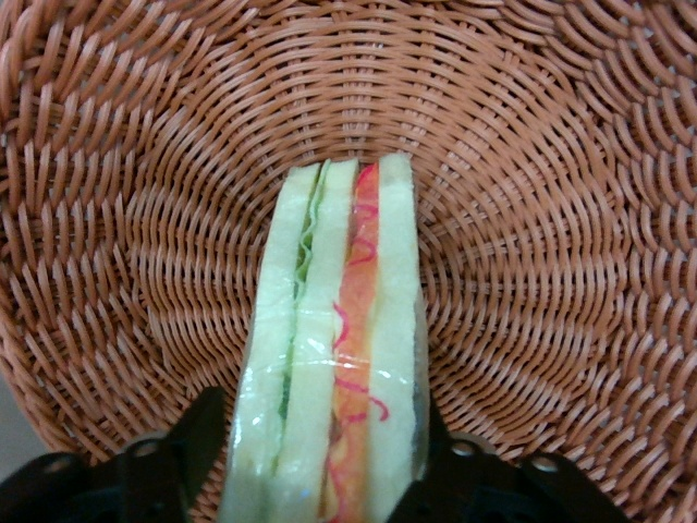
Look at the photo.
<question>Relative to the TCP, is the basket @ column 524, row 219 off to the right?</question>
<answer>Yes</answer>
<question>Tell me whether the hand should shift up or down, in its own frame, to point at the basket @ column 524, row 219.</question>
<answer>Move the gripper up.</answer>
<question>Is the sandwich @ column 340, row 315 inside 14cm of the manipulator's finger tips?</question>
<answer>Yes</answer>
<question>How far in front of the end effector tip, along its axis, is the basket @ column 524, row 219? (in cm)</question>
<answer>Looks like 1.5cm.</answer>
